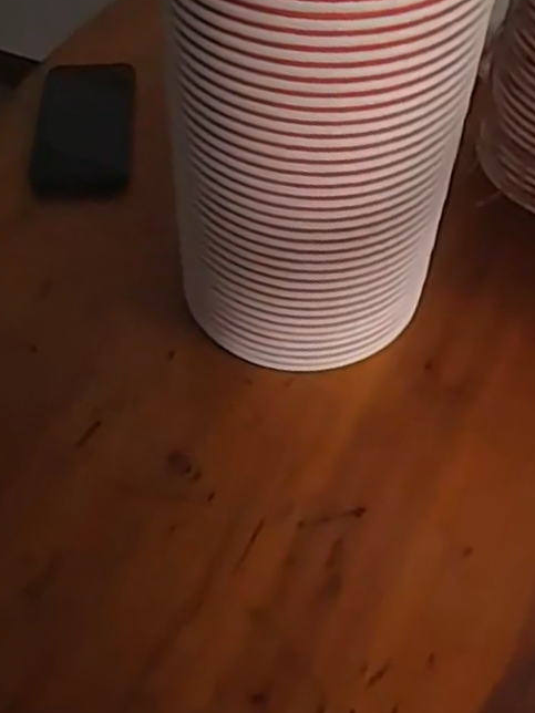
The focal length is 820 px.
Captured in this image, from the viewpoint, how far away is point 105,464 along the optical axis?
479 millimetres

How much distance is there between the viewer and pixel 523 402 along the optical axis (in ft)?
1.697

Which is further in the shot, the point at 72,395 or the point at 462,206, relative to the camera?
the point at 462,206

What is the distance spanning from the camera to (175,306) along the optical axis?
1.794 feet

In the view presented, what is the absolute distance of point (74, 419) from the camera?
49.3cm

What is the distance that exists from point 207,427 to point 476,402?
6.50 inches

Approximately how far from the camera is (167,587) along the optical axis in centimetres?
43.9

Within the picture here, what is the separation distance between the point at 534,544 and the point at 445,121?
0.763 feet

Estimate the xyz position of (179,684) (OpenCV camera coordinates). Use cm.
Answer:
(-4.3, 15.8, 41.3)

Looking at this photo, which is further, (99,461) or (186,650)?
(99,461)

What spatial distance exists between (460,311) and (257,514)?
19.8 centimetres

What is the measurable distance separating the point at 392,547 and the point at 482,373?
13.4 centimetres

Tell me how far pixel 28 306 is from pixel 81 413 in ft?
0.280

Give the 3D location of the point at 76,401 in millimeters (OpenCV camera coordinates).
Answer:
(-117, 27, 499)

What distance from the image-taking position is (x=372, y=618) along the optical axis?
0.435 metres

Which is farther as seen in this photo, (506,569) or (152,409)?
(152,409)

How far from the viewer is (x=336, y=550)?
1.488ft

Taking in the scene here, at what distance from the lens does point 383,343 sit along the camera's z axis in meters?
0.533

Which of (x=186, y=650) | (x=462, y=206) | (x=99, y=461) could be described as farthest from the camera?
(x=462, y=206)

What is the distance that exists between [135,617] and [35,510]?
0.082 meters

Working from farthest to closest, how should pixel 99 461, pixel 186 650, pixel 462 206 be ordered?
pixel 462 206 > pixel 99 461 > pixel 186 650

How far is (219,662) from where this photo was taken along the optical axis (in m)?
0.420

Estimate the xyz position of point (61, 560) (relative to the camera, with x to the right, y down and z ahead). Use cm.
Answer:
(-11.1, 10.9, 44.5)
